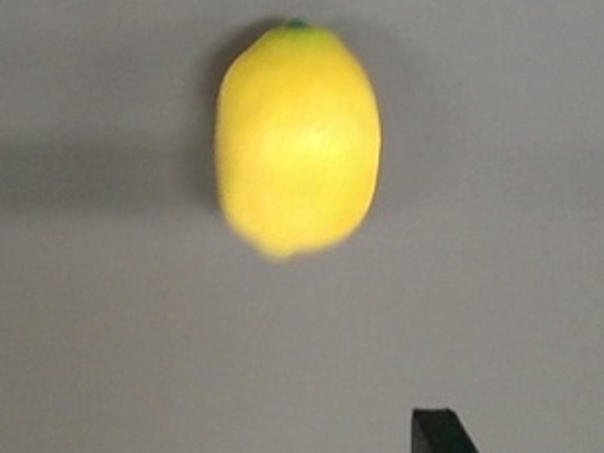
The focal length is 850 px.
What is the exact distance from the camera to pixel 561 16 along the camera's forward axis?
339mm

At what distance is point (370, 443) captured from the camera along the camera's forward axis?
16.30 inches

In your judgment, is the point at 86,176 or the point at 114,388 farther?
the point at 114,388

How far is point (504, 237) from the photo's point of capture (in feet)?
1.237

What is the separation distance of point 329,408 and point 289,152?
0.519 feet

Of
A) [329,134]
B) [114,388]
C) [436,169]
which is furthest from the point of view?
[114,388]

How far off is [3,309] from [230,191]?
0.429 ft

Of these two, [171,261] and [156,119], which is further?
[171,261]

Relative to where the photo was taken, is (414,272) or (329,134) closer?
(329,134)

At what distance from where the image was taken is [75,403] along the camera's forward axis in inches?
15.32

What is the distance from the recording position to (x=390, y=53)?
1.108 ft

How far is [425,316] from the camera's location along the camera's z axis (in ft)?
1.276

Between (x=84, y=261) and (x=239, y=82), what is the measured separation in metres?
0.119

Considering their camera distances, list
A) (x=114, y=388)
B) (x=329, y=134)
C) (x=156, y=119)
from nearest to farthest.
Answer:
(x=329, y=134) → (x=156, y=119) → (x=114, y=388)

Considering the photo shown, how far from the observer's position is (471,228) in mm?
374

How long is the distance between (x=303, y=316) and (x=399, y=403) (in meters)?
0.065

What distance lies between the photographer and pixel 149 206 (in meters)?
0.354

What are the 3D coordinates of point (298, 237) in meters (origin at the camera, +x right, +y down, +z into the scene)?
(-0.002, 0.003, 0.310)

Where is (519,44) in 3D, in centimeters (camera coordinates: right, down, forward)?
(8.7, -7.3, 34.2)

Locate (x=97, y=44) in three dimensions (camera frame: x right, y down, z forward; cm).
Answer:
(-8.0, -7.1, 32.3)

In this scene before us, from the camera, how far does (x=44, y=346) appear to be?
0.376 meters

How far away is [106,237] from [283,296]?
0.081 metres

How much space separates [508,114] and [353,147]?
9.1cm
